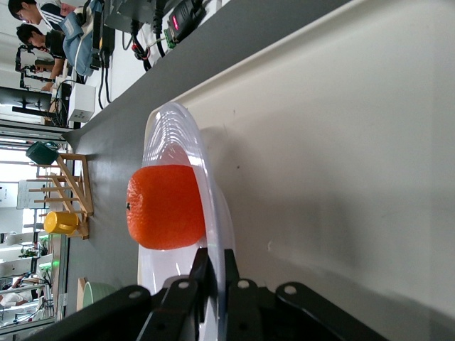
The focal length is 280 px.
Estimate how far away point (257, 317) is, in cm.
9.1
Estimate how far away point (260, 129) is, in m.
0.207
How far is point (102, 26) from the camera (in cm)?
75.8
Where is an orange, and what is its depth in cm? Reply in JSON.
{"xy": [165, 214], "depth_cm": 19.3}
